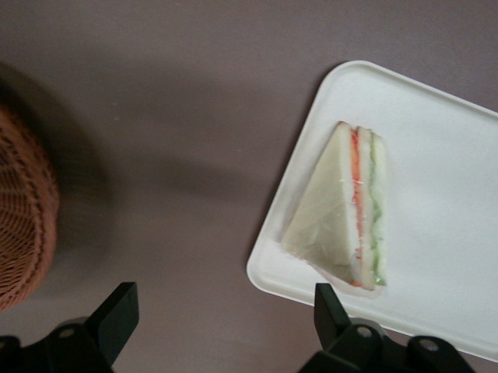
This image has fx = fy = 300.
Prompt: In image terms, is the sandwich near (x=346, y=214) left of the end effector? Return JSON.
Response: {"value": false}

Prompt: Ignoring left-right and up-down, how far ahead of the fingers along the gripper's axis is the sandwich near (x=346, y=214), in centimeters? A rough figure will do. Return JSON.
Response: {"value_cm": 9}

